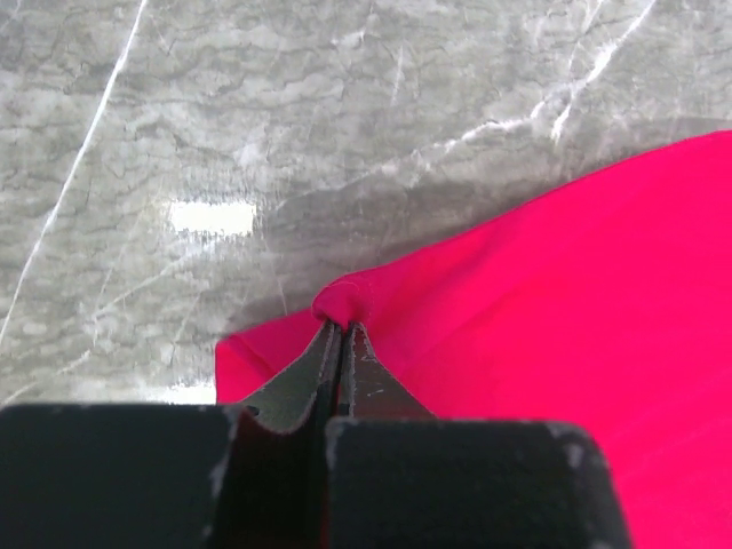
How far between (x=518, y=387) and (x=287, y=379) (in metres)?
0.201

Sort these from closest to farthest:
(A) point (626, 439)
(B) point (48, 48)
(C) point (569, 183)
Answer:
(B) point (48, 48)
(C) point (569, 183)
(A) point (626, 439)

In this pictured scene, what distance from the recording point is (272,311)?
23.1 cm

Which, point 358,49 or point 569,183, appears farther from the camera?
point 569,183

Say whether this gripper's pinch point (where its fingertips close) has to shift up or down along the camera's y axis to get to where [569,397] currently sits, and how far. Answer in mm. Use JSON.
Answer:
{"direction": "down", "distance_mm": 54}

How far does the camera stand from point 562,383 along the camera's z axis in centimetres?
26.4

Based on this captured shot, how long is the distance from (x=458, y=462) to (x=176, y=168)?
8.58 inches

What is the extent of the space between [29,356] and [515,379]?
0.254 metres

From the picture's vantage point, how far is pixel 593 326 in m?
0.263

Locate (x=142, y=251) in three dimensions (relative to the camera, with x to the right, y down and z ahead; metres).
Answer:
(-0.108, -0.013, 0.216)

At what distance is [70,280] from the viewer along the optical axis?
0.212 metres

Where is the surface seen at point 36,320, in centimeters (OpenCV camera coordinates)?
(-15.7, 2.1, 21.1)

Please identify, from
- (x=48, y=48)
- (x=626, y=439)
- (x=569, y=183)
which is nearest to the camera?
(x=48, y=48)

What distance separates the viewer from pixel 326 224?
23.1cm

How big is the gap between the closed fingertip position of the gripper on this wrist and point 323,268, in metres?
0.088

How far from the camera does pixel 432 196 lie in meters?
0.239

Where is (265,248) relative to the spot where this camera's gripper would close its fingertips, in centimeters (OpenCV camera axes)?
(-4.4, -3.2, 7.7)

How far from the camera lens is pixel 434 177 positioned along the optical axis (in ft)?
0.782

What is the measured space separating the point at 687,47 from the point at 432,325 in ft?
0.720

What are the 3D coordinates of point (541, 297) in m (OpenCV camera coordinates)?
(0.101, 0.012, 0.255)

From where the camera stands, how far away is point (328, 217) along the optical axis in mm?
231

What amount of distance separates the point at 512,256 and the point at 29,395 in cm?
25.5

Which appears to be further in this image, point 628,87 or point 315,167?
point 628,87

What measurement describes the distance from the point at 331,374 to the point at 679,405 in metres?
0.283

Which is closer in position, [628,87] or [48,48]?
[48,48]

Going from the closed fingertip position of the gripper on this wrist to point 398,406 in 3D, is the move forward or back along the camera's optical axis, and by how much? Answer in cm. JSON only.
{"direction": "back", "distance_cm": 7.0}

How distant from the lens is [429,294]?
0.768 ft
